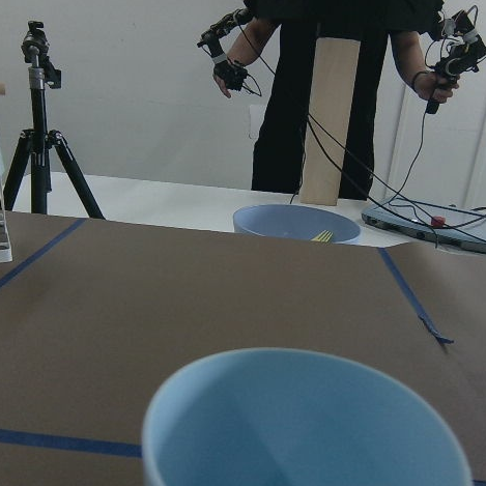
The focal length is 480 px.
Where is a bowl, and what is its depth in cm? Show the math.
Location: (280, 221)
Edge pixels: (233, 216), (360, 228)
Span in the image = √((360 - 233)² + (228 - 216)²) = 128 px
Physical span ≈ 19.7 cm
Depth = focal length · physical span / span in the image = 480 · 19.7 / 128 = 73.9 cm
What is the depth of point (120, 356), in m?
0.36
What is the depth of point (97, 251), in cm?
54.8
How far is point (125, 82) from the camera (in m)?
2.36
